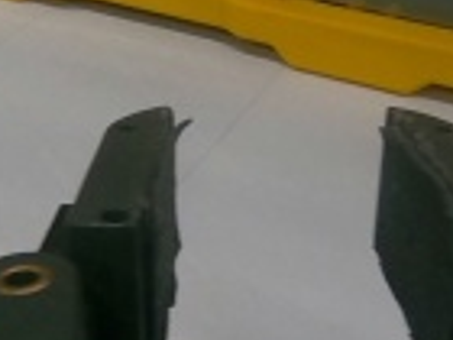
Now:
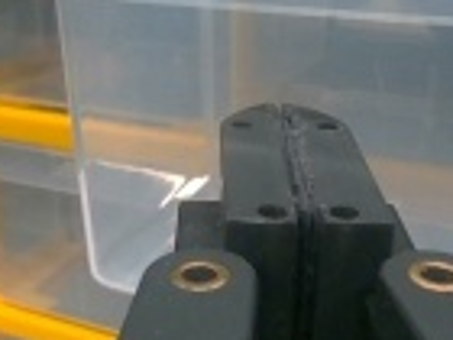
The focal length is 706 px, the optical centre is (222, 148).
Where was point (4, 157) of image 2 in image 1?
out of view
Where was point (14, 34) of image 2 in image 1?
out of view
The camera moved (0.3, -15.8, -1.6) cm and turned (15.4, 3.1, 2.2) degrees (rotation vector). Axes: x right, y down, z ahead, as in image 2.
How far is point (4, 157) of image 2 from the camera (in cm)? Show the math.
Same point in image 1: out of view, so can't triangulate
Estimated depth ≈ 27.7 cm
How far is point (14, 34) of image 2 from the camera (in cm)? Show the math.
Same point in image 1: out of view, so can't triangulate
Estimated depth ≈ 26.5 cm
